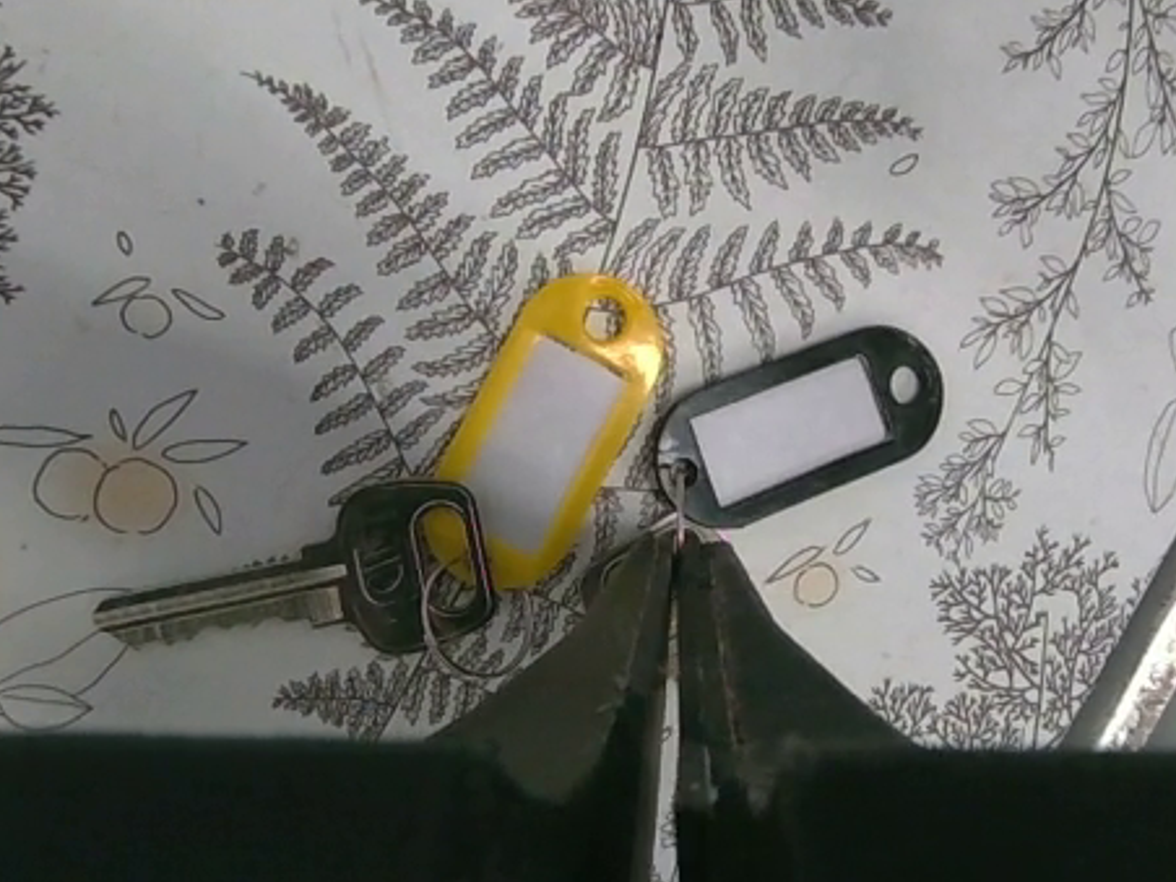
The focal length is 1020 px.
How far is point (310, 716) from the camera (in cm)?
14.4
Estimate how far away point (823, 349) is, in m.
0.156
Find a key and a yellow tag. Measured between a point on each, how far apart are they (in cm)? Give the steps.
Key: at (362, 578), depth ≈ 14.1 cm
Yellow tag: at (560, 404), depth ≈ 14.7 cm
Gap in the image plane ≈ 3.6 cm
Depth gap = 14.7 - 14.1 = 0.6 cm
Straight-line distance = sqrt(gap in the image plane^2 + depth gap^2) = sqrt(3.6^2 + 0.6^2) = 3.6 cm
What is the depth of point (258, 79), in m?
0.134
